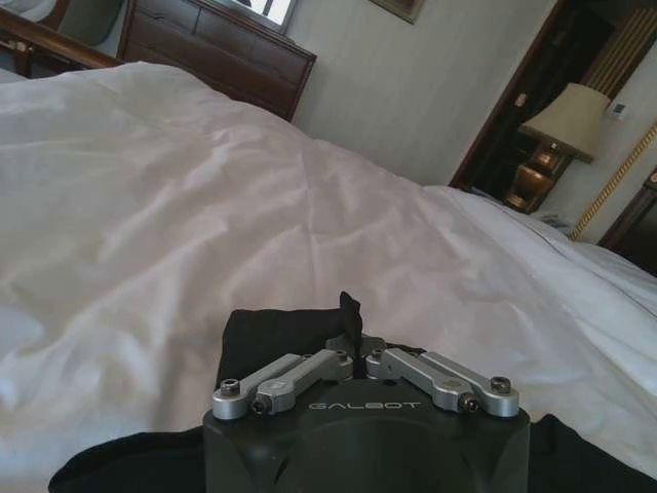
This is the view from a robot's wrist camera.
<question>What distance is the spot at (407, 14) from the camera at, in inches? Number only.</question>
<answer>119.2</answer>
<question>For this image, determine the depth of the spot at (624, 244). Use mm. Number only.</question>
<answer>1911</answer>
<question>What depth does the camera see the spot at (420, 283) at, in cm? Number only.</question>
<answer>59.7</answer>
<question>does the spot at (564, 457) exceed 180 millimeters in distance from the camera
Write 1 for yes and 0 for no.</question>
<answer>1</answer>
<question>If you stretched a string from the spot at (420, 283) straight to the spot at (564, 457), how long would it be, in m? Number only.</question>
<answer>0.271</answer>
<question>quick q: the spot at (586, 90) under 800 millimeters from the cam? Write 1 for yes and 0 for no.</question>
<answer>0</answer>
